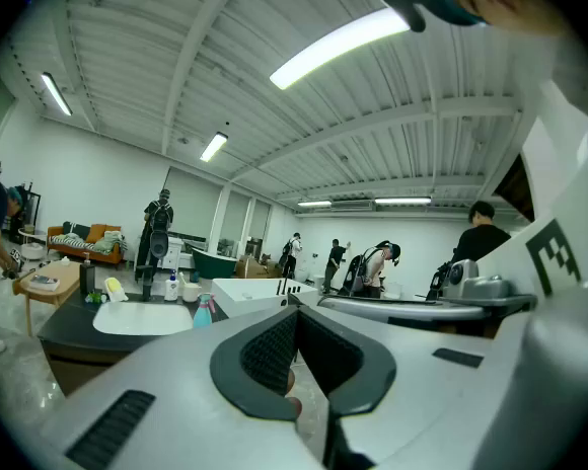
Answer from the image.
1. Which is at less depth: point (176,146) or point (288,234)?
point (176,146)
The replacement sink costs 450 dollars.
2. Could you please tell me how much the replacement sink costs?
450 dollars.
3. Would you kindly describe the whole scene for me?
This is a wide-angle view of a large, bright indoor space with white walls and a ribbed white ceiling with long lights. Several people are standing around, some wearing backpack-like gear, among counters and furniture. A dark gripper is in the foreground, with a sink, bottles and a sofa off to the left.
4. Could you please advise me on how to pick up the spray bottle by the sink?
Grip it gently around the body, keep it upright and avoid pressing the trigger.
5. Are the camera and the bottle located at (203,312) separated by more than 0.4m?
yes
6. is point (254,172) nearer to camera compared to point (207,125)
no
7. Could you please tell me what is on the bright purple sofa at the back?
The sofa is orange-brown, not purple; it has cushions and a blanket on it.
